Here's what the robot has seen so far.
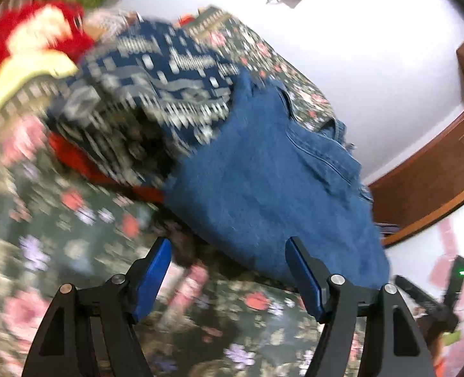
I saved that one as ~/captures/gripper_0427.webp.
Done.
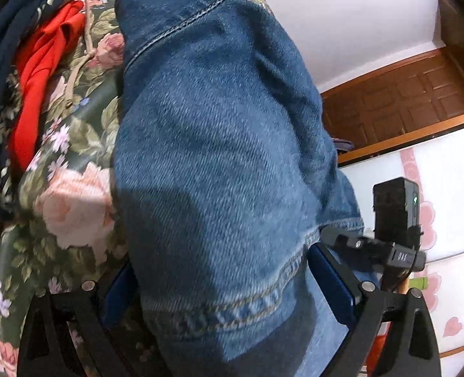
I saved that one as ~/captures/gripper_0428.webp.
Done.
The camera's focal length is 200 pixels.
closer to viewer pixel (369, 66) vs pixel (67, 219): Pixel (67, 219)
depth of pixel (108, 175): 0.10 meters
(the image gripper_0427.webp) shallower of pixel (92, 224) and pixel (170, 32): Pixel (92, 224)
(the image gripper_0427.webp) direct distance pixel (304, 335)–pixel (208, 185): 0.17 meters
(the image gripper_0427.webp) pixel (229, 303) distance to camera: 0.17 meters
